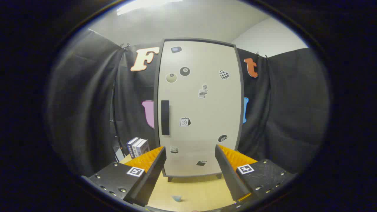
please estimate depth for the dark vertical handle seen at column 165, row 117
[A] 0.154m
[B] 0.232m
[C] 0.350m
[C]
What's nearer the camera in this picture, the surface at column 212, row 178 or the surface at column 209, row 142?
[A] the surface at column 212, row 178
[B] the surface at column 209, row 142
[B]
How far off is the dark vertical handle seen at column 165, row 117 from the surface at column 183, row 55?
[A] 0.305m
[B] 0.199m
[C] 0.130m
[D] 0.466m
[A]
